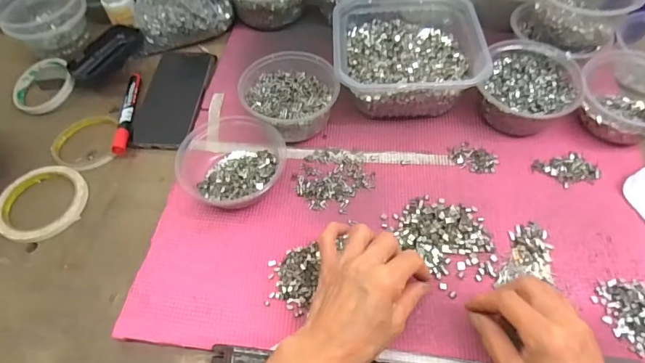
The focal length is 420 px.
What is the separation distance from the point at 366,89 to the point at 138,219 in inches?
11.56

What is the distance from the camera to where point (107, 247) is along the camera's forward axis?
448 mm

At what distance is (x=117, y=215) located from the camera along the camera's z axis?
47.4 cm

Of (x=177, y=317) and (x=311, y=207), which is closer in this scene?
(x=177, y=317)

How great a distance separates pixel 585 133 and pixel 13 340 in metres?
0.635

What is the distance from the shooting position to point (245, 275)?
41.7 centimetres

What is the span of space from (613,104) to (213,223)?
0.489 m

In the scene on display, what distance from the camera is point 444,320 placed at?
0.383 m

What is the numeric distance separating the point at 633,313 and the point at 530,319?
144 mm

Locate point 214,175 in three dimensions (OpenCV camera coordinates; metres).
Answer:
(-0.121, -0.007, 0.475)

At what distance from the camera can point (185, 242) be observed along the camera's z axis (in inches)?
17.28

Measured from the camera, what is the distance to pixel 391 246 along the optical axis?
36.9 centimetres

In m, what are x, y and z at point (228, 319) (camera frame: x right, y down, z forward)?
(-0.087, 0.128, 0.394)

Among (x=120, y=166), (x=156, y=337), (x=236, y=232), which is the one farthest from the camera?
(x=120, y=166)

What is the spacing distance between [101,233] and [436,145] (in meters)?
0.390

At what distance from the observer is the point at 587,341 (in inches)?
11.52

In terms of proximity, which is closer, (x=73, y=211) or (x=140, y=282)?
(x=140, y=282)

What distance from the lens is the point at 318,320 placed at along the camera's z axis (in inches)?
12.93

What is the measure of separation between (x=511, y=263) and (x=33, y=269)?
0.485 m

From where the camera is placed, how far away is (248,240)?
0.439 meters

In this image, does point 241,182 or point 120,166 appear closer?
point 241,182

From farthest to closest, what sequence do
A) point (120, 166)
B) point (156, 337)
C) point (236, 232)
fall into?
point (120, 166) → point (236, 232) → point (156, 337)

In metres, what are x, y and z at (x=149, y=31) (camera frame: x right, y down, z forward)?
(-0.247, -0.215, 0.607)
